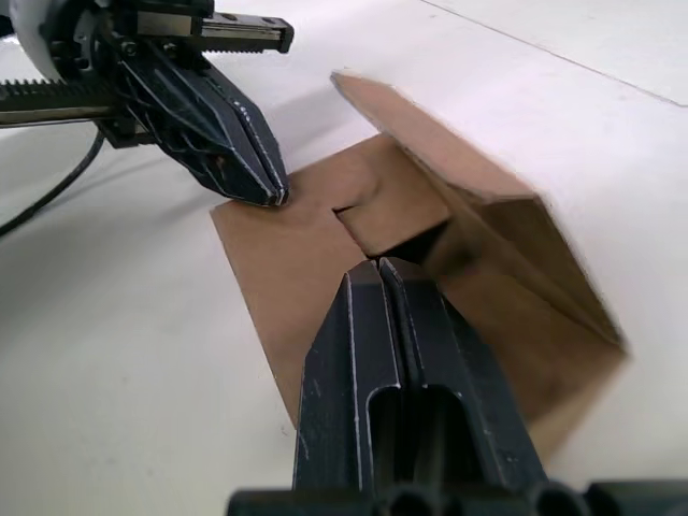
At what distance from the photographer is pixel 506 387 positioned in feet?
0.202

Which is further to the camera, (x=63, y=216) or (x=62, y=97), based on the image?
(x=63, y=216)

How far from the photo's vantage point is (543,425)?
0.265ft

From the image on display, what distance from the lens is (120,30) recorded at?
136 millimetres

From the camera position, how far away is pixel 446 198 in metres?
0.122

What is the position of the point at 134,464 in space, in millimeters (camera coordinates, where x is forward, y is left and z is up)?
(144, 71, -70)

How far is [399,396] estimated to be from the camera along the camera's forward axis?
0.060m

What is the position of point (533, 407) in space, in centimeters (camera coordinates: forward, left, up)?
(8.3, -3.8, -2.9)

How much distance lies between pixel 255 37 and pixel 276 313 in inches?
4.89

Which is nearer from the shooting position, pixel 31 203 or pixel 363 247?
pixel 363 247

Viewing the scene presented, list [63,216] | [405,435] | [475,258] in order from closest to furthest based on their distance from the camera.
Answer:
1. [405,435]
2. [475,258]
3. [63,216]

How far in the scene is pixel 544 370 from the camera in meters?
0.087

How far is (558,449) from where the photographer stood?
117 millimetres

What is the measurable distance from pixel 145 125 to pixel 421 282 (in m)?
0.114

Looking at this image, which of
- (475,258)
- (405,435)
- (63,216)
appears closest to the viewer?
(405,435)

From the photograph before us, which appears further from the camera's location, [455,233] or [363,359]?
[455,233]

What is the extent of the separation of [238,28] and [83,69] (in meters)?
0.058

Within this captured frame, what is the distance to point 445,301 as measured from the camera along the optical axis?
75 millimetres

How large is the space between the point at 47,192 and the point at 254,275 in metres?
0.207

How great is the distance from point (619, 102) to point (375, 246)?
199mm

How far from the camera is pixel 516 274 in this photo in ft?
0.335

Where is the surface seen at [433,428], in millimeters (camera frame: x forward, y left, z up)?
(61, -13, -25)

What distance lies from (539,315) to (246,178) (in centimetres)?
8.5
